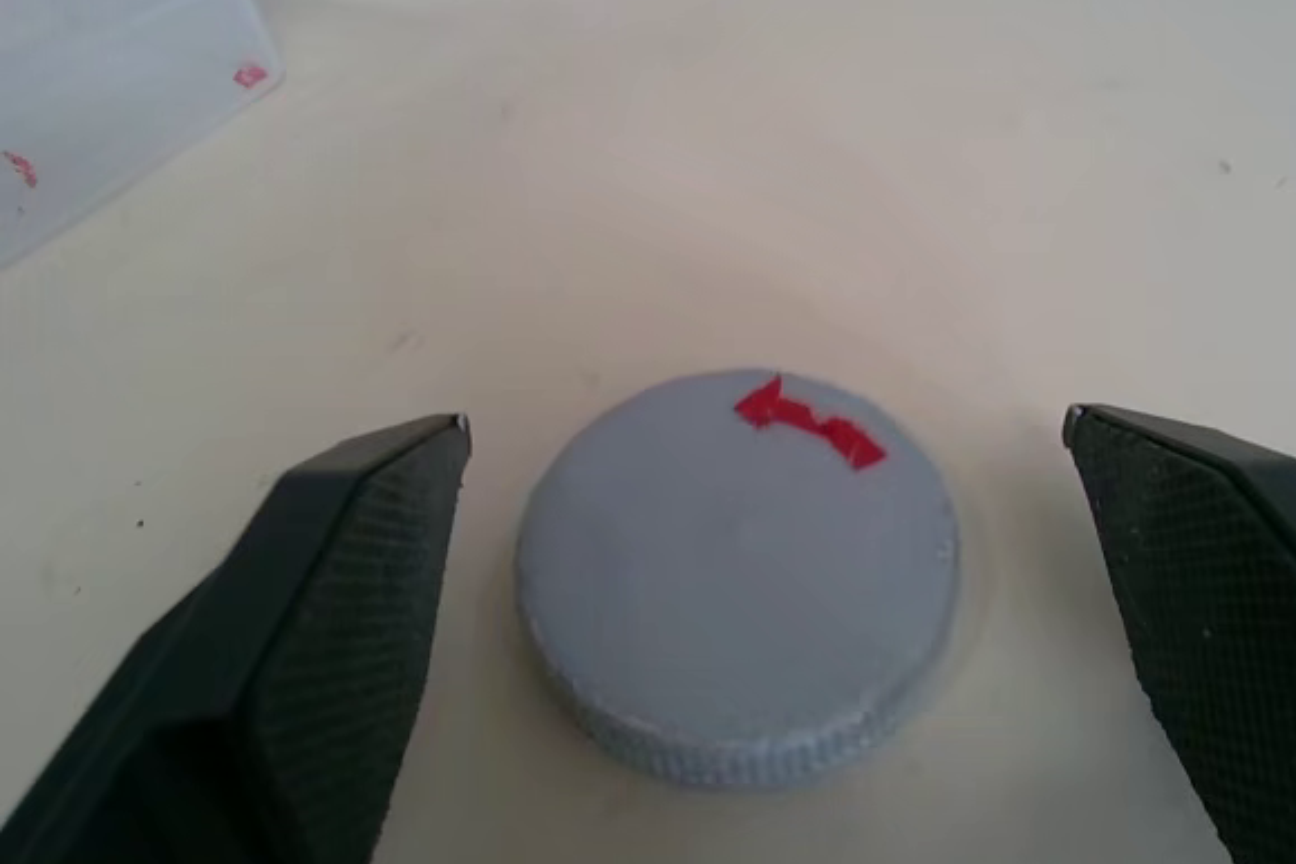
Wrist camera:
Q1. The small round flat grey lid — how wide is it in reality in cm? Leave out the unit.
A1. 4.5

